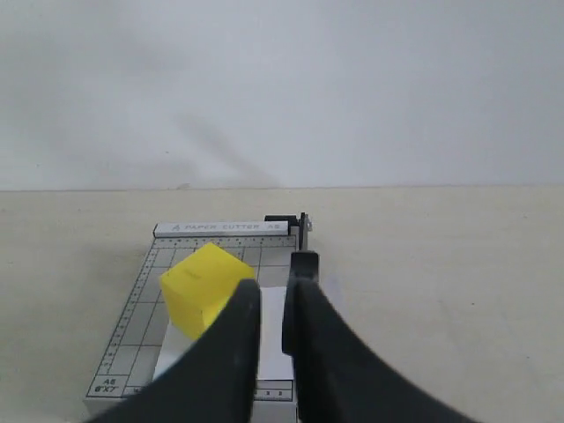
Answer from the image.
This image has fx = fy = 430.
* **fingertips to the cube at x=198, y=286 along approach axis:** 22cm
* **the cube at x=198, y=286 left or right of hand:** left
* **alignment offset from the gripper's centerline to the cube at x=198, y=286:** left 7cm, down 13cm
